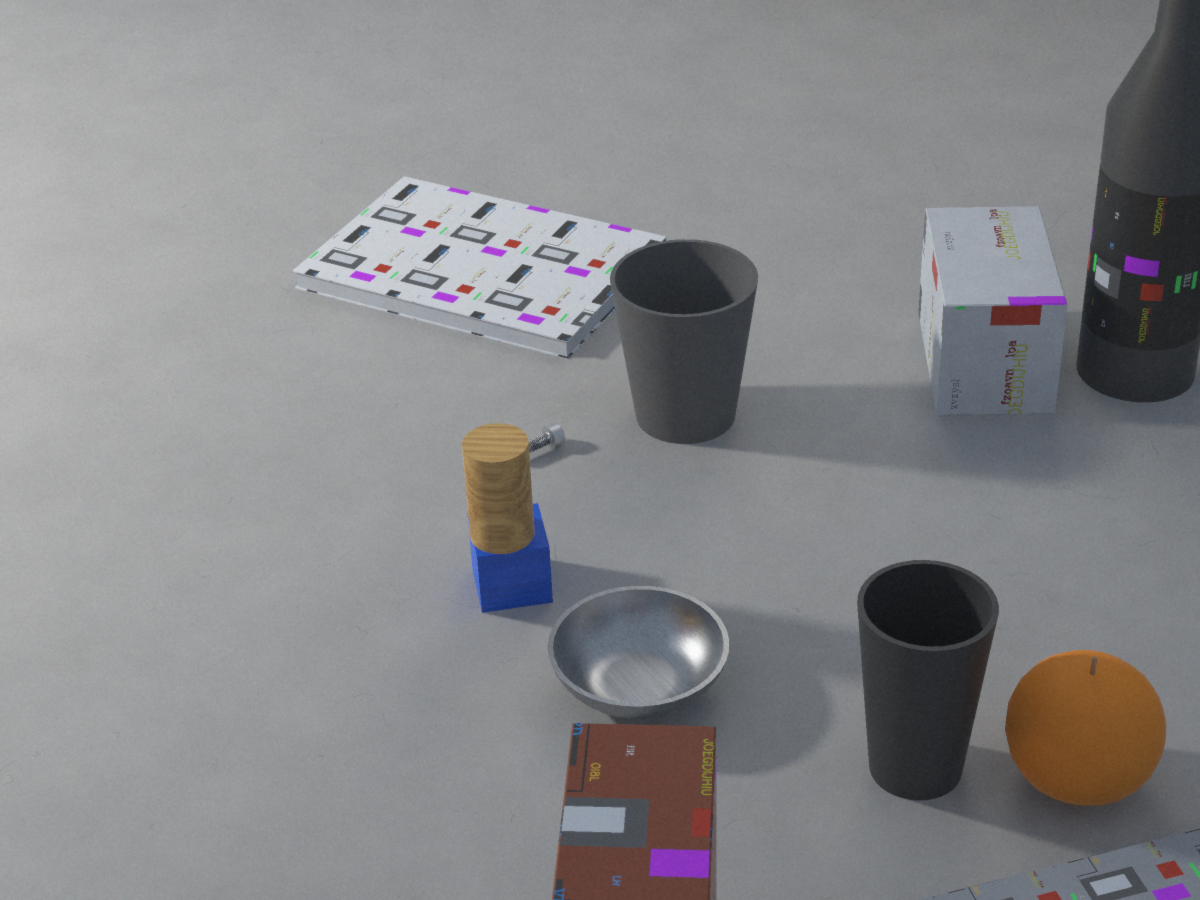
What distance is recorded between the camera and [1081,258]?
58.81 inches

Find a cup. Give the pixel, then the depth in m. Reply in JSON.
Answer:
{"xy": [923, 680], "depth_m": 1.014}

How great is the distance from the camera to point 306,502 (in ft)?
4.244

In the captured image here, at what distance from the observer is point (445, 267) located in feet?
4.871

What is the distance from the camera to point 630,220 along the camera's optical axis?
1.559 m

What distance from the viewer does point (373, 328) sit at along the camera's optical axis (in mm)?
1451

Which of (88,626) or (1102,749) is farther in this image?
(88,626)

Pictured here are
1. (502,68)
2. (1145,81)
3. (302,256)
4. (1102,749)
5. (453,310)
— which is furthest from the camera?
(502,68)

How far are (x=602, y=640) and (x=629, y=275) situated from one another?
0.264 metres

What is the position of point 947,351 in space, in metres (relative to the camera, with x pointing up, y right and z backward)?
(0.061, 0.217, -1.316)

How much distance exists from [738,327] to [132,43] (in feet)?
2.599

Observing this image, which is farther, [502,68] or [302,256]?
[502,68]

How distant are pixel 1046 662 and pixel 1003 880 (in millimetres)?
116

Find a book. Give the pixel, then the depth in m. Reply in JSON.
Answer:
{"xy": [476, 265], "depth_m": 1.485}

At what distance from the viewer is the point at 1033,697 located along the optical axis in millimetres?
1042

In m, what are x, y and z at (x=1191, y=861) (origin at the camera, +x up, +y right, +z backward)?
(-0.197, 0.283, -1.008)

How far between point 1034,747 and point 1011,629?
149mm

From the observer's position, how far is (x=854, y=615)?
1.191 meters

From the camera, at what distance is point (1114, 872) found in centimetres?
100.4
